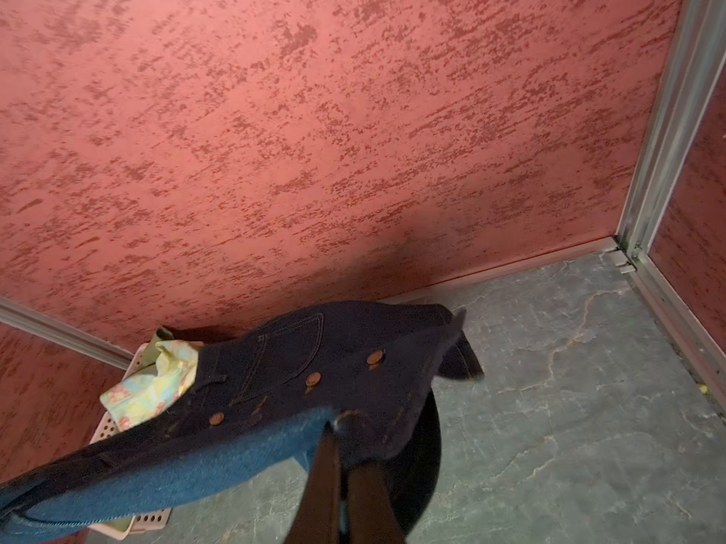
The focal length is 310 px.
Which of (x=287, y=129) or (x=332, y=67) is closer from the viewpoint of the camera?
(x=332, y=67)

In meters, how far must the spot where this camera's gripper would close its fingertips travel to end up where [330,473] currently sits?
0.024

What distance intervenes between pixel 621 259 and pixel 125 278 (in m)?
0.895

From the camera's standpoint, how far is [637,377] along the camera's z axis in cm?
43.9

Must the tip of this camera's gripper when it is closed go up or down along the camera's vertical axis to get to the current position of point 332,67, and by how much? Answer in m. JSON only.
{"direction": "up", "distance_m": 0.257}

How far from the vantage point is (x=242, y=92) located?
13.12 inches

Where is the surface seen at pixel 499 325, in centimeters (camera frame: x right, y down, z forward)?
(22.9, 8.4, 54.3)

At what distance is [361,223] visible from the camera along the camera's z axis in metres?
0.502

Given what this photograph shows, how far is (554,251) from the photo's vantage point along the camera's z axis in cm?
58.1

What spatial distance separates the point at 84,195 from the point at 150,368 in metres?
0.453

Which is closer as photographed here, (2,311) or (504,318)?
(504,318)

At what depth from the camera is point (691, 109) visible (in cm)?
37.1

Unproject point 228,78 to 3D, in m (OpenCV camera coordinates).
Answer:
(-0.149, -0.200, 0.321)

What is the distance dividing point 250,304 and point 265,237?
0.219 meters

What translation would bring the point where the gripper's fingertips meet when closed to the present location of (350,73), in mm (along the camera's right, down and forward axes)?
(-5, -253, 236)

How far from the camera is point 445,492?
1.473ft

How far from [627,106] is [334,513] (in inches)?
20.44

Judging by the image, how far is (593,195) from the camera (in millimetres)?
496

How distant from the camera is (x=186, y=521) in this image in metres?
0.565

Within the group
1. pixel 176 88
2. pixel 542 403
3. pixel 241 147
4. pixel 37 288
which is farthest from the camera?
pixel 37 288

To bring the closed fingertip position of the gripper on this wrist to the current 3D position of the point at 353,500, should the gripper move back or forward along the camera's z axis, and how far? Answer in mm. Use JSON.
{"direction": "back", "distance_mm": 30}

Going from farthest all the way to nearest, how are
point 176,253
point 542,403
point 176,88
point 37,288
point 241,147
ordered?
point 37,288
point 176,253
point 542,403
point 241,147
point 176,88

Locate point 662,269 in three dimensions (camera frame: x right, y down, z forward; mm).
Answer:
(467, -5, 521)

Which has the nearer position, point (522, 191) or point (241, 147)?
point (241, 147)

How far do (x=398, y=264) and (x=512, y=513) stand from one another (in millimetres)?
372

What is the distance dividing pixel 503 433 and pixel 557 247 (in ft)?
1.055

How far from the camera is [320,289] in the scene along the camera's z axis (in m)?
0.636
